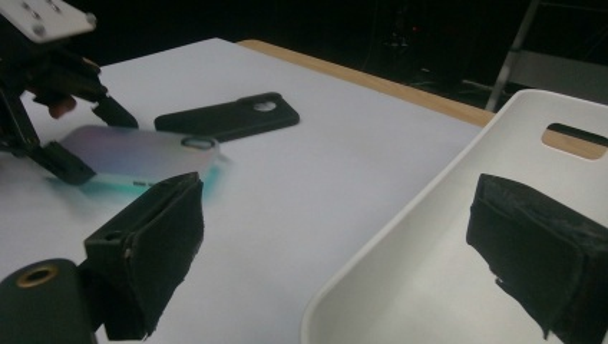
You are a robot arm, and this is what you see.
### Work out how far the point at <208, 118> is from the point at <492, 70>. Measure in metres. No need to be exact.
Best guess: 1.87 m.

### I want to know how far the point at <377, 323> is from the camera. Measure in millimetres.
Its depth is about 190 mm.

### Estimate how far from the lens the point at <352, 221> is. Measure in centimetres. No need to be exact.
The point at <352, 221> sits about 26 cm away.

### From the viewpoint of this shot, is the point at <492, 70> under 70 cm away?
nope

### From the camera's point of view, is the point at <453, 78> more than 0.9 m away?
yep

